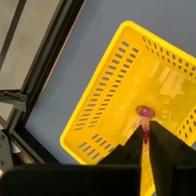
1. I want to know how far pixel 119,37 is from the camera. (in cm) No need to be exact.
16 centimeters.
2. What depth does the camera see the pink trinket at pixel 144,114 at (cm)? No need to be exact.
20 centimeters.
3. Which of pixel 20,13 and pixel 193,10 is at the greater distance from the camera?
Pixel 20,13.
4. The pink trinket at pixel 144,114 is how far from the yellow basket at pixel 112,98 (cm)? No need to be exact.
4 centimeters.
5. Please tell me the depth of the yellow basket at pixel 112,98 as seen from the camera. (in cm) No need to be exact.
22 centimeters.
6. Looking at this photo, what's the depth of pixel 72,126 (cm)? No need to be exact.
20 centimeters.
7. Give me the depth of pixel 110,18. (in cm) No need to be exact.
23 centimeters.
